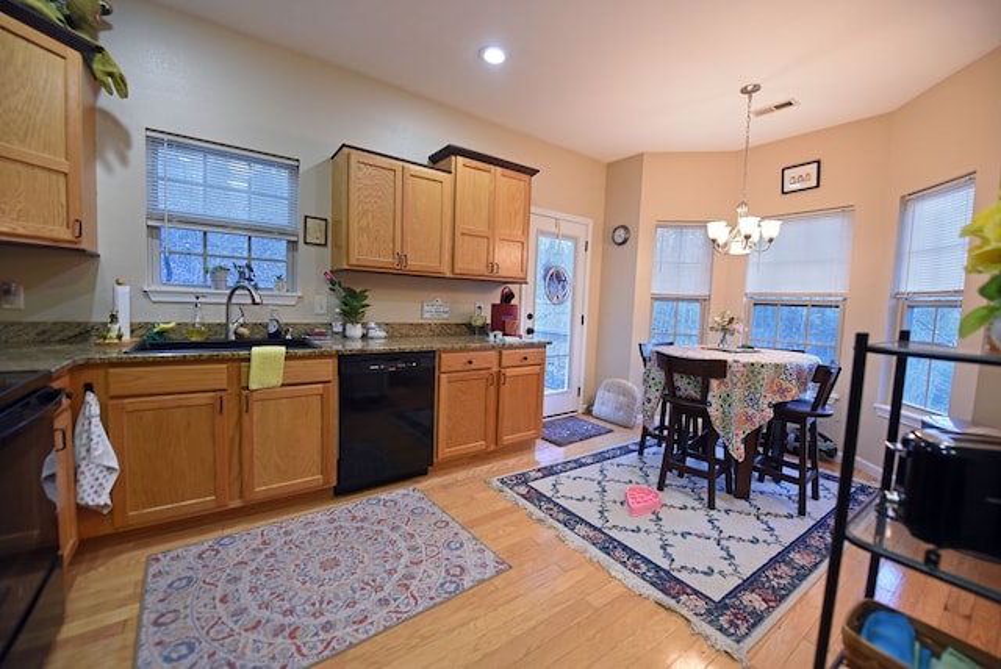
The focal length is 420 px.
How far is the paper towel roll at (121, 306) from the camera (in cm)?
227.0
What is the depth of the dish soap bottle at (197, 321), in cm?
252.1
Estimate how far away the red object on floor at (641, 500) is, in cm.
248.6
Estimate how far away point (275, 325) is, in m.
2.68
